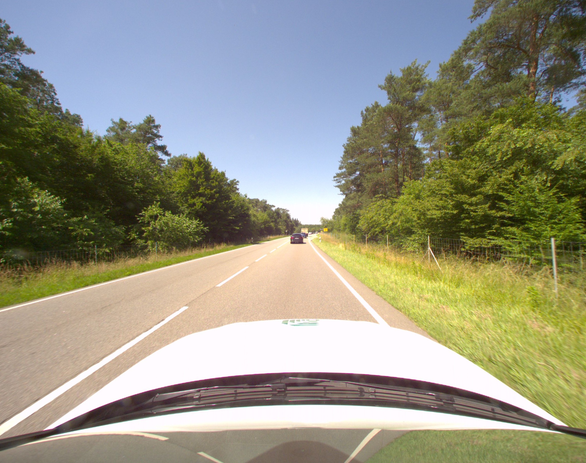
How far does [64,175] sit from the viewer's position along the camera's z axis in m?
20.5

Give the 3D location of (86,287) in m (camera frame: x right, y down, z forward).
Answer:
(-6.46, 1.72, 7.37)

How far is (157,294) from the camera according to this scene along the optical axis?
5.99m

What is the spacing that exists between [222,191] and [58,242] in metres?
20.9

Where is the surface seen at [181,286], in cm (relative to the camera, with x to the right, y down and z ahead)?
(-327, 159, 687)

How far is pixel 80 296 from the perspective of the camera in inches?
239

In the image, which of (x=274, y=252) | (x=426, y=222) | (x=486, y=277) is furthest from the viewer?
(x=274, y=252)

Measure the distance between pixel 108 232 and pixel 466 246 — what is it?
21185 millimetres

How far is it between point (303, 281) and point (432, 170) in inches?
488

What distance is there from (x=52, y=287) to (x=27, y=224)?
7.94 m

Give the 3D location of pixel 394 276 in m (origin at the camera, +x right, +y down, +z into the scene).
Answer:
(3.17, 1.41, 7.21)

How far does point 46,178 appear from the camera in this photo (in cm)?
1495

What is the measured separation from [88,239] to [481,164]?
76.2ft

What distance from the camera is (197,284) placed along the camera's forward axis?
7.14 metres

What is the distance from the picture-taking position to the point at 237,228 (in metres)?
38.7

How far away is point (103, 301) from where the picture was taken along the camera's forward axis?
17.9 ft

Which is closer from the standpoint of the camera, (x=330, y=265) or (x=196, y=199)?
(x=330, y=265)

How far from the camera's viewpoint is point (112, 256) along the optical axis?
592 inches

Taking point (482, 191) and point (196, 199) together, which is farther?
point (196, 199)

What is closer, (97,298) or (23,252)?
(97,298)

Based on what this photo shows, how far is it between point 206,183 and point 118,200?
1148cm

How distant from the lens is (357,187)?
37.7 m

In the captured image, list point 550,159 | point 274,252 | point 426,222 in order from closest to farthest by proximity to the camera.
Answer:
1. point 550,159
2. point 426,222
3. point 274,252
